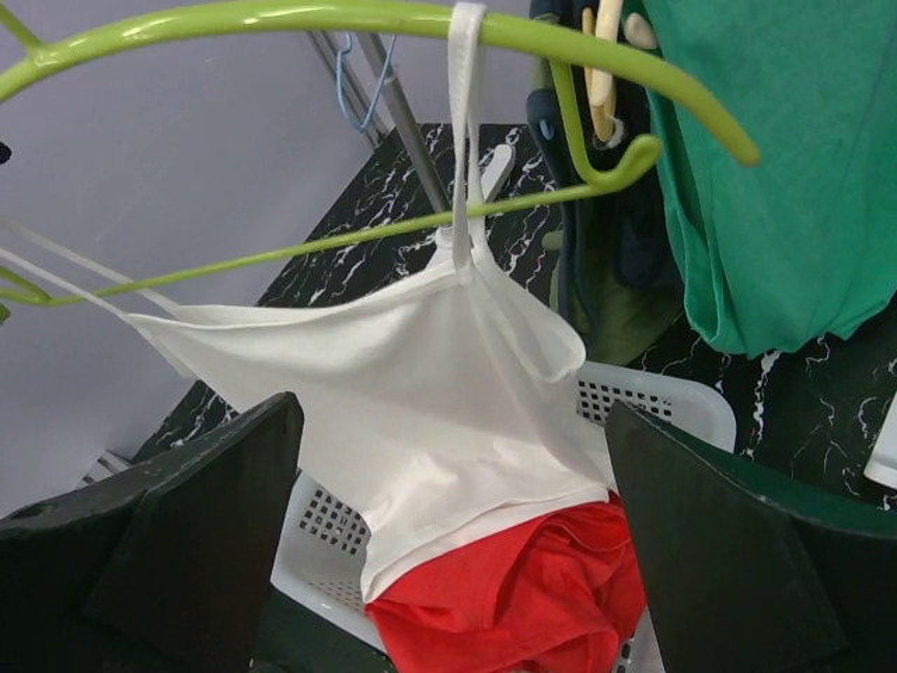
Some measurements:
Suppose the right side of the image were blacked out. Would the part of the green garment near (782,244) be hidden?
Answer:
Yes.
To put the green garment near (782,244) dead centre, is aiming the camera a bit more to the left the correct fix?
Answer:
No.
